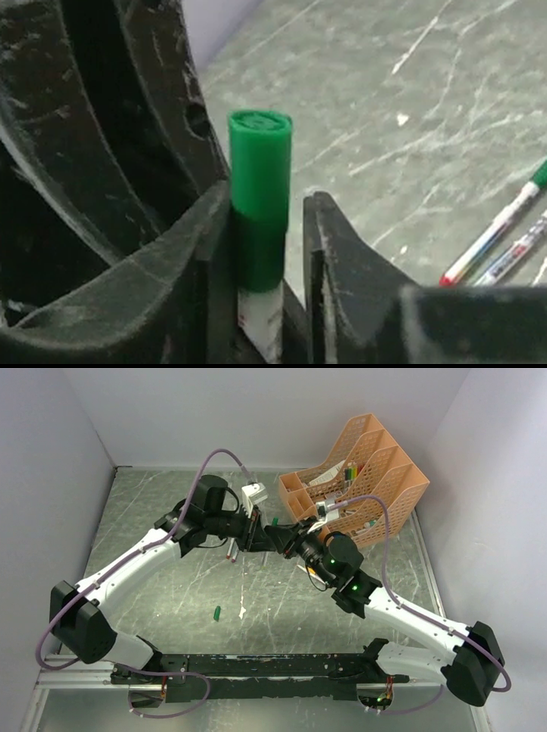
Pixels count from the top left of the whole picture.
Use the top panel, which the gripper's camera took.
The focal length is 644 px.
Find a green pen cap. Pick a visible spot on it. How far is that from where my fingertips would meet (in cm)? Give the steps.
Where the fingertips would meet: at (271, 206), depth ≈ 14.9 cm
Green pen cap: at (261, 181), depth ≈ 12.4 cm
Forward = object depth − fingertip depth = 12.4 − 14.9 = -2.5 cm
Right of the fingertips ≈ -0.1 cm
Down from the fingertips ≈ -0.8 cm
Straight-line distance = √(forward² + right² + down²) = √((-2.5)² + (-0.1)² + (-0.8)²) = 2.6 cm
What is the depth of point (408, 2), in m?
0.69
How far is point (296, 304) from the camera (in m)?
0.16
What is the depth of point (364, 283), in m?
0.09
